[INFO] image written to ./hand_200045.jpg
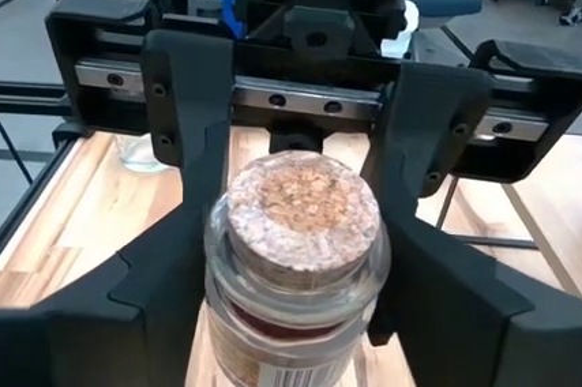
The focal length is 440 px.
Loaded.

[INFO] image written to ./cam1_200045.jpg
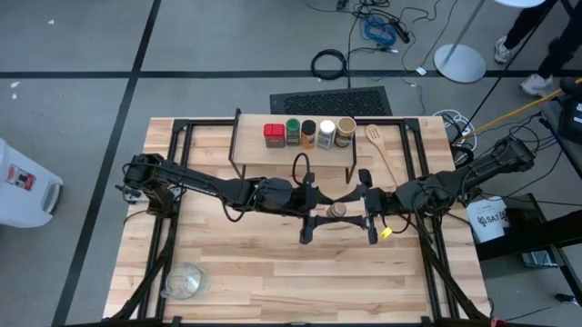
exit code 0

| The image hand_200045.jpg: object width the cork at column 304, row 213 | 0.029 meters |
